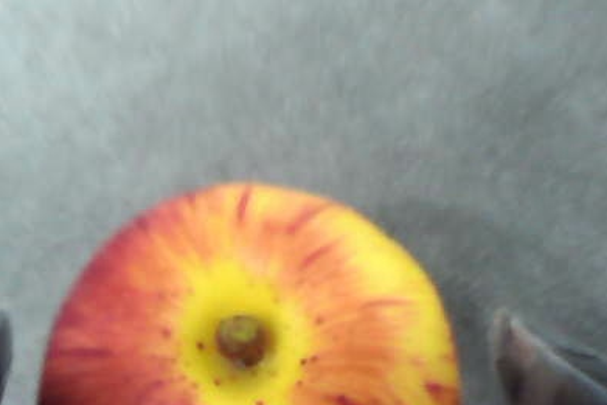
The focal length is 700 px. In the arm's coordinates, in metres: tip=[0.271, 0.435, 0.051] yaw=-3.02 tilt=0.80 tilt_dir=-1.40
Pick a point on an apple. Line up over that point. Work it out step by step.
Apple: at (246, 362)
Where the gripper would land: (257, 329)
Offset right in the image ≈ 0.000 m
Offset up in the image ≈ -0.012 m
Image right, in the arm's axes = (cos(yaw), sin(yaw)) = (cos(-3.02), sin(-3.02)) = (-0.993, -0.121)
Image up, in the arm's axes = (-sin(yaw), cos(yaw)) = (0.121, -0.993)
Move = offset right × image right + offset up × image up = 0.000 × (-0.993, -0.121) + (-0.012) × (0.121, -0.993) = (-0.001, 0.012) m
Target = tip + move = (0.271, 0.435) + (-0.001, 0.012) = (0.270, 0.447) m
Distance to move = √((-0.001)² + 0.012²) = 0.012 m
Lined up before the move (within 0.02 m)? 0.012 < 0.02, so yes
